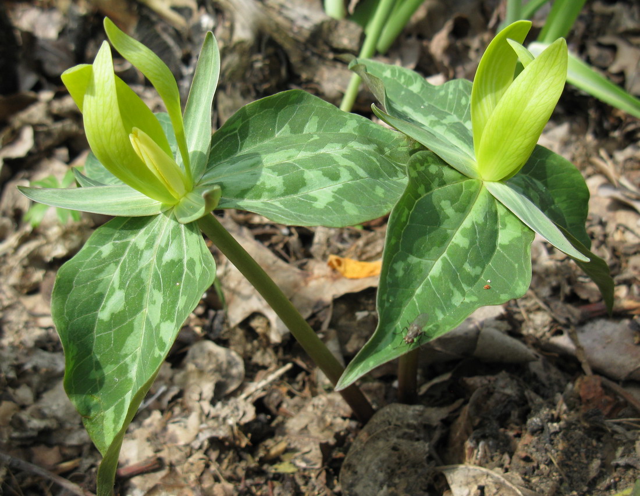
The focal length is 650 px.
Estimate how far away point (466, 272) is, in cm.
18.3
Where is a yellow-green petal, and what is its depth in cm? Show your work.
Location: (155, 78)
Endpoints: (107, 17), (190, 179)
Apparent span = √((190 − 107)² + (179 − 17)²) = 182 px
Actual span ≈ 5.2 cm
Distance from the camera = focal length × actual span / apparent span = 650 × 5.2 / 182 = 18.6 cm
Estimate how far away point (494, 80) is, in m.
0.200
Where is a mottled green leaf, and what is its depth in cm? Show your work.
Location: (124, 317)
Endpoints: (101, 492), (160, 214)
Apparent span = √((160 − 101)² + (492 − 214)²) = 284 px
Actual span ≈ 8.3 cm
Distance from the camera = focal length × actual span / apparent span = 650 × 8.3 / 284 = 19.0 cm
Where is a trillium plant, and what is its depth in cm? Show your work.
Location: (473, 195)
Endpoints: (401, 376), (524, 20)
Apparent span = √((524 − 401)² + (376 − 20)²) = 377 px
Actual span ≈ 11.2 cm
Distance from the camera = focal length × actual span / apparent span = 650 × 11.2 / 377 = 19.3 cm
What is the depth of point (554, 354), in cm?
28.5
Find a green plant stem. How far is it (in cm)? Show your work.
Location: (284, 312)
Endpoints: (205, 216), (370, 416)
Apparent span = √((370 − 205)² + (416 − 216)²) = 259 px
Actual span ≈ 8.6 cm
Distance from the camera = focal length × actual span / apparent span = 650 × 8.6 / 259 = 21.6 cm
